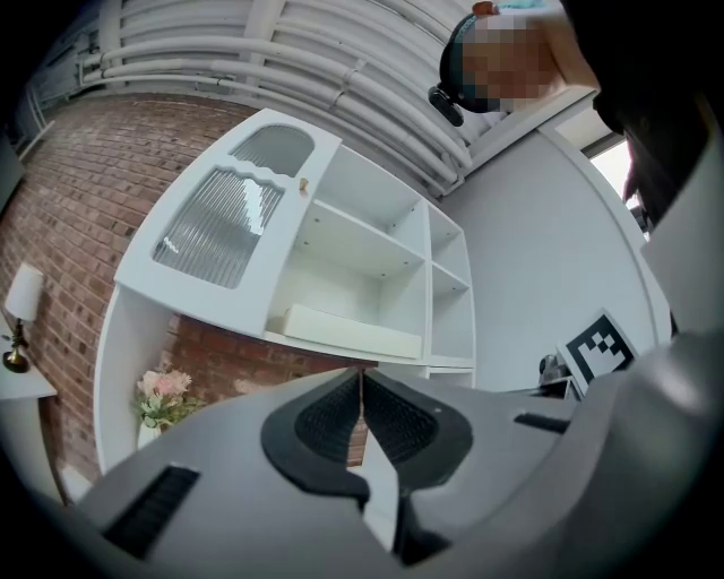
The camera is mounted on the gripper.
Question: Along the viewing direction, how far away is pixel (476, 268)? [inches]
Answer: 40.3 inches from the camera.

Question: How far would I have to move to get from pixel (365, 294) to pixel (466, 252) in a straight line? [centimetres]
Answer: Approximately 53.1 centimetres.

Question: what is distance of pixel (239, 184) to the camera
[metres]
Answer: The depth is 0.282 metres.

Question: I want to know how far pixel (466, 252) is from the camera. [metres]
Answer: Close to 0.738 metres.

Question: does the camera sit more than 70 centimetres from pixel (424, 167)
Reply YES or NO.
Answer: YES

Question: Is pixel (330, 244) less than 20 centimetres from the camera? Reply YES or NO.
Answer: NO

